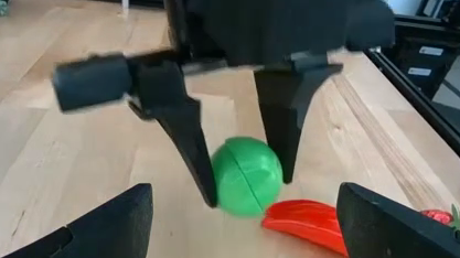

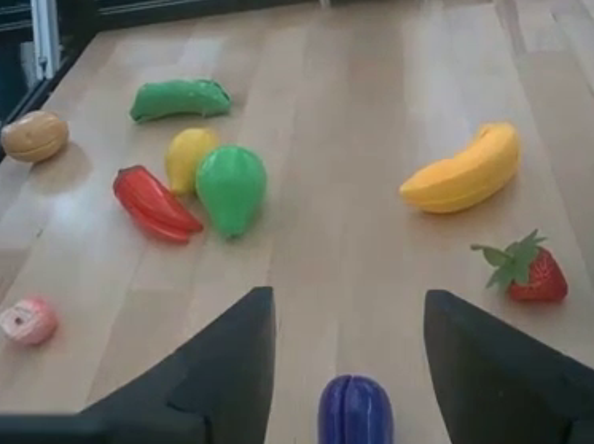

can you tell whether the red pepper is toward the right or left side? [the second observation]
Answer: Left.
